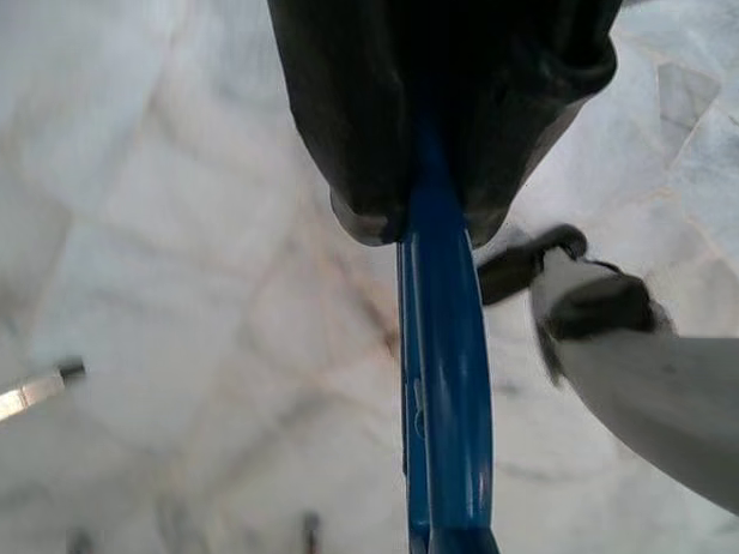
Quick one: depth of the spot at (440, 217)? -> about 7.0 centimetres
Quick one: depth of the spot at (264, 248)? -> about 70.5 centimetres
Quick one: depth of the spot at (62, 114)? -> about 66.8 centimetres
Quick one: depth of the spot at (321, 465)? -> about 80.0 centimetres
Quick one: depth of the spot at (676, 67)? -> about 66.0 centimetres
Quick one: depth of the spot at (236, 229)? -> about 70.0 centimetres
